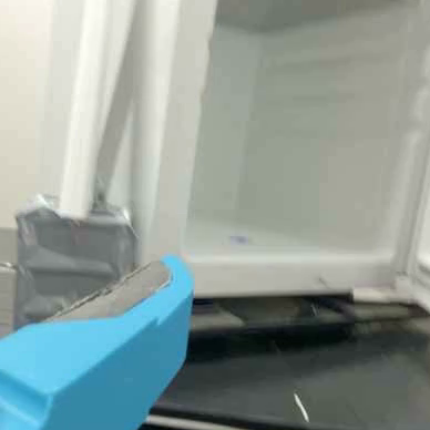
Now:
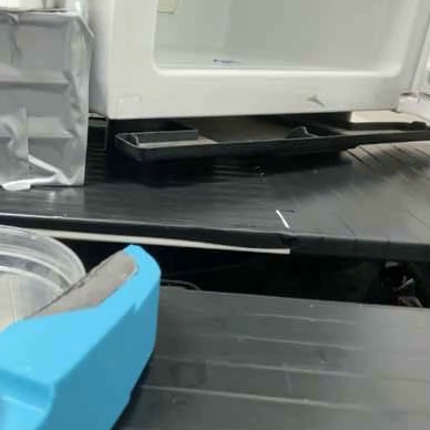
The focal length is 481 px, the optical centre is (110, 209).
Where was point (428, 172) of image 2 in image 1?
[427, 353]
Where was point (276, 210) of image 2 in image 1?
[293, 393]
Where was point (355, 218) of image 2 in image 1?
[363, 408]
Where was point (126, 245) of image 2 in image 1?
[162, 425]
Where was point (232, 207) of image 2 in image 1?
[254, 390]
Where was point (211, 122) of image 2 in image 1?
[229, 296]
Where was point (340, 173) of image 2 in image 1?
[348, 353]
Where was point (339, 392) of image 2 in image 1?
out of view
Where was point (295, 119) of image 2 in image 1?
[303, 293]
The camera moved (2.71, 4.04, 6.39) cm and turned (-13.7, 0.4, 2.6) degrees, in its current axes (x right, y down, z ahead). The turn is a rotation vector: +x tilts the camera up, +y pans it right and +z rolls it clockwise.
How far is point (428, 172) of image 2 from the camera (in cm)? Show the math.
In image 1: (427, 353)
Lens distortion: too large to triangulate
Estimated depth ≈ 39.8 cm
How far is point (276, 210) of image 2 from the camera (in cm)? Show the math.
In image 1: (293, 393)
Lens distortion: small
With the camera's turn undone = (293, 393) rotated by (13.7, -0.4, -2.6) degrees = (284, 262)
Disparity in y = 262 - 210 = 52 px
Pixels from centre = 262 - 209 = 53 px
Depth = (focal length × move down - pixels from centre × move ahead) / disparity = (481 × 4.04 - 53 × 6.39) / 52 = (1943.24 - 338.67) / 52 = 1604.57 / 52 = 30.9 cm
